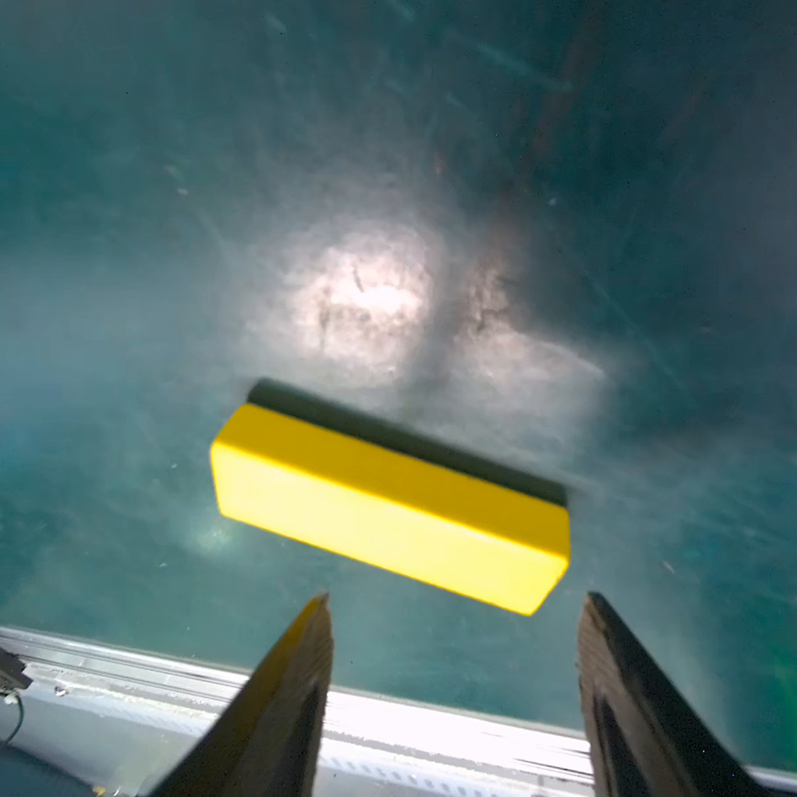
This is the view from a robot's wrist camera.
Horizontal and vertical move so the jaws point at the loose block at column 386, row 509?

Left by 1.4 cm / up by 1.5 cm

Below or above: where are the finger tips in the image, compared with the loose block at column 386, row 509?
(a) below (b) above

a

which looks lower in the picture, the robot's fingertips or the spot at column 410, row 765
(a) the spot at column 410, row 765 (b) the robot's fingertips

a

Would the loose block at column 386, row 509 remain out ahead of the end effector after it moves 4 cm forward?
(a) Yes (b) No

b

